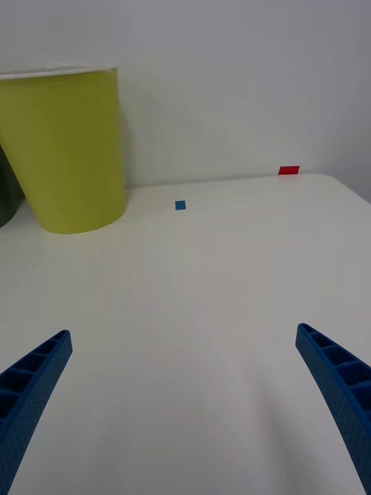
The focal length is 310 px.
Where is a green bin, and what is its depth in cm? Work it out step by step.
Position in the image: (66, 151)
Edges: (56, 73), (68, 234)
Apparent span = √((68 - 56)² + (234 - 73)²) = 161 px
Physical span ≈ 23.5 cm
Distance from the camera = focal length × physical span / apparent span = 310 × 23.5 / 161 = 45.2 cm
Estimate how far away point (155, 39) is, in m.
0.506
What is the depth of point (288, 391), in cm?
25.3
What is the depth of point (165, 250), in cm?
44.4
